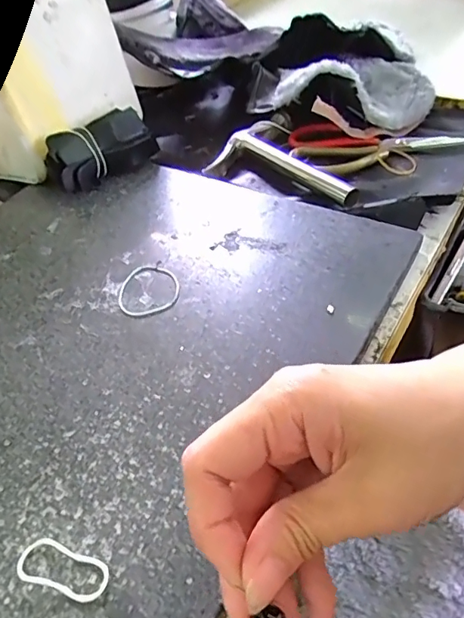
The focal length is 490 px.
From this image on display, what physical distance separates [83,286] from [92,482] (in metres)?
0.179

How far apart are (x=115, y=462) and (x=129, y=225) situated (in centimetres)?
25.0

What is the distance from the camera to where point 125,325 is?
0.372 metres

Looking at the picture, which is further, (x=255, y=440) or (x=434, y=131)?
(x=434, y=131)

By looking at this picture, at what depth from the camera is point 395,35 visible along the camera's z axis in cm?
73.5

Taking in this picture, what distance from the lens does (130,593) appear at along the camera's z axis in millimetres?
242

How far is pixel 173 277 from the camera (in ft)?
1.333

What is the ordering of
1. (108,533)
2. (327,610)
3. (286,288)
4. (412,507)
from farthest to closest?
1. (286,288)
2. (108,533)
3. (327,610)
4. (412,507)

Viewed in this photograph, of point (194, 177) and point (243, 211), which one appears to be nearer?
point (243, 211)

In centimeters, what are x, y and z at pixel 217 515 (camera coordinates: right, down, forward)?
(-0.5, 6.8, 15.9)

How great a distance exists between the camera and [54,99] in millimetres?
506

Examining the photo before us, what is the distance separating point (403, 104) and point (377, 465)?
1.752 ft

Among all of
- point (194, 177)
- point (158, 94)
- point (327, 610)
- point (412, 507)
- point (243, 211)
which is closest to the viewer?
point (412, 507)

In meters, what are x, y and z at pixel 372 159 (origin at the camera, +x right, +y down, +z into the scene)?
(0.154, -0.164, 0.531)

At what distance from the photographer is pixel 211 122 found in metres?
0.658

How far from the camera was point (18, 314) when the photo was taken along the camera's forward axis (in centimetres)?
39.3

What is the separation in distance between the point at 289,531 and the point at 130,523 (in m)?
0.136

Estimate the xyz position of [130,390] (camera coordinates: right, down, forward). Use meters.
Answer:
(-0.069, 0.055, 0.330)

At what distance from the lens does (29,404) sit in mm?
329

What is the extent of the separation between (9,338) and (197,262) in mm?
161

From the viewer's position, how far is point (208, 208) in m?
0.478

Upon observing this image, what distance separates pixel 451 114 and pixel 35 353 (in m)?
0.537

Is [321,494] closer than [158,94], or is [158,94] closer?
[321,494]
